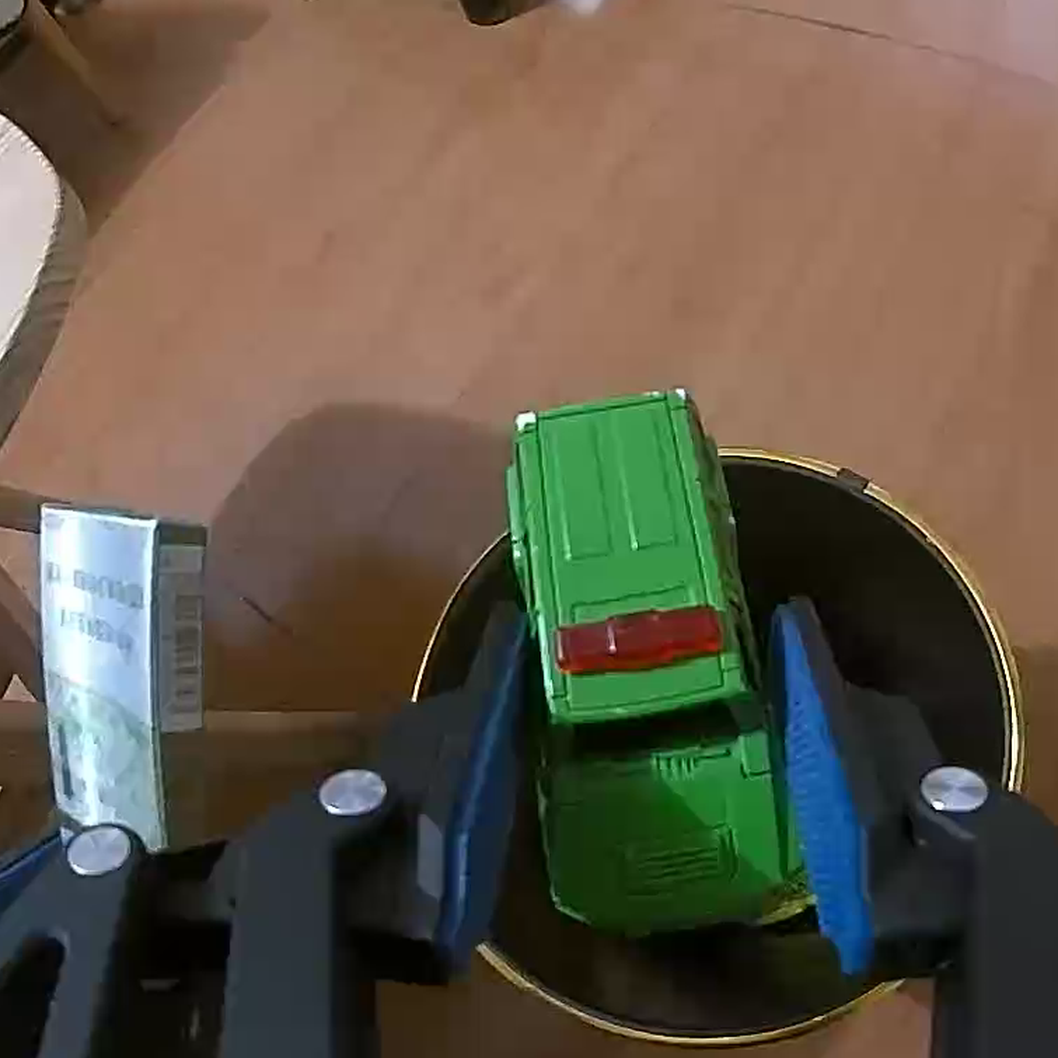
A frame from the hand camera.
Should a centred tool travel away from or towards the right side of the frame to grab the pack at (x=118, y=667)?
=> Away from.
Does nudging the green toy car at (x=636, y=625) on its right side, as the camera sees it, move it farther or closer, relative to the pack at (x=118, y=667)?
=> Closer.
